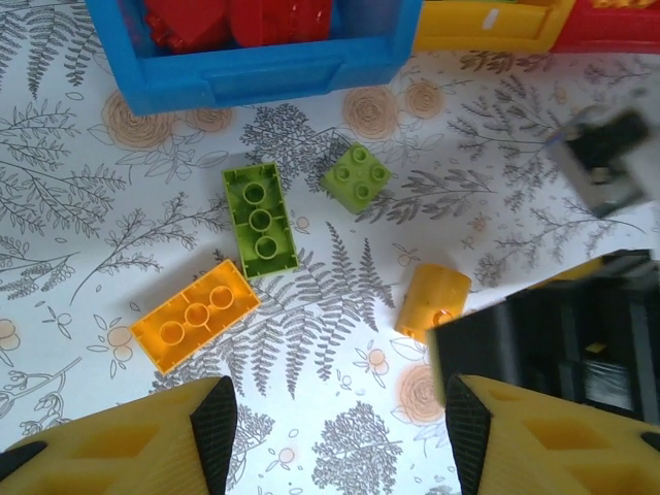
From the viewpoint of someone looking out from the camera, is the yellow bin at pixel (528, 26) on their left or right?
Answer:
right
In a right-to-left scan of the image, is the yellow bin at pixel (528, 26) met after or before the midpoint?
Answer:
before
